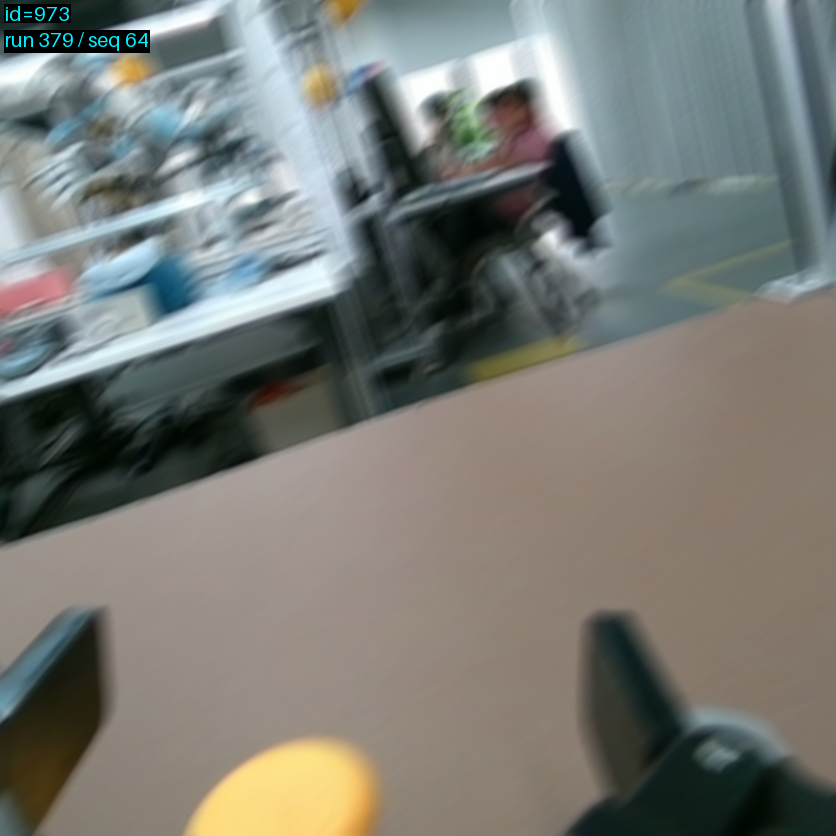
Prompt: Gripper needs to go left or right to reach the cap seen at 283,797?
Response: left

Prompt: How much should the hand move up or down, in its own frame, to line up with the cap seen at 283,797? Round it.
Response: down 0.02 m

